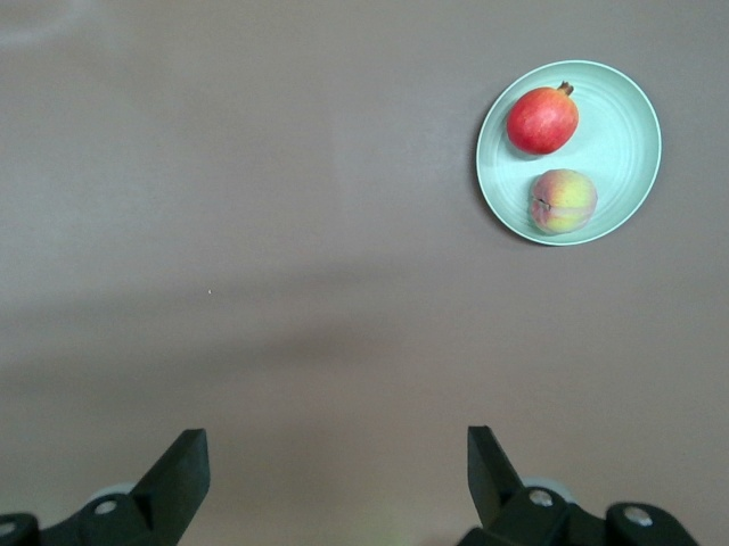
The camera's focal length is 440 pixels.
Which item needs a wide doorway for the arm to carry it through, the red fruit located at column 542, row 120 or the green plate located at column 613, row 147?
The green plate.
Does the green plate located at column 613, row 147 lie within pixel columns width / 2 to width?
Yes.
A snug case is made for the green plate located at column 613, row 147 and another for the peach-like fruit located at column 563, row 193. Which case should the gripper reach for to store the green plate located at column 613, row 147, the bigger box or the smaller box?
The bigger box.
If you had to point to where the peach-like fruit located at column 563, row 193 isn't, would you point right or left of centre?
Left.
